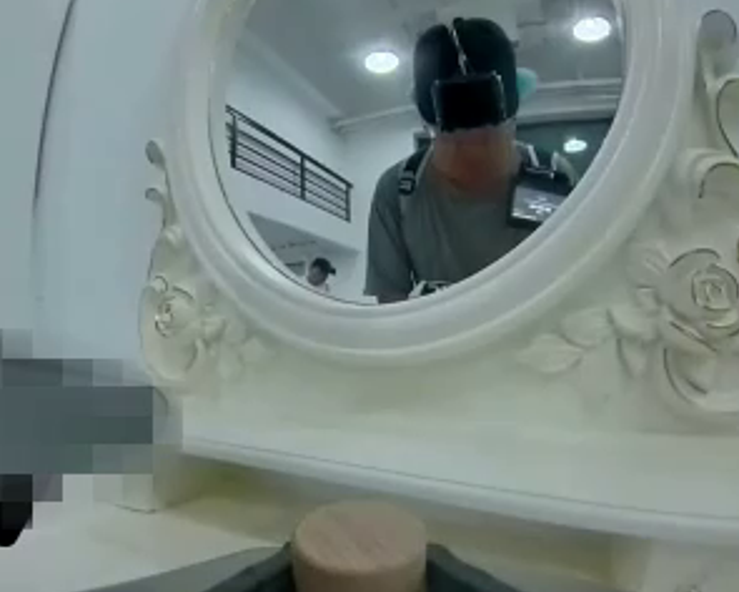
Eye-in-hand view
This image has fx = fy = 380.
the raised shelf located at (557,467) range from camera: 18.6 centimetres
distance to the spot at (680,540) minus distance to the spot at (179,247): -30.3 centimetres
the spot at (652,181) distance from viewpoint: 22.7 centimetres
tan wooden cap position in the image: (361,563)
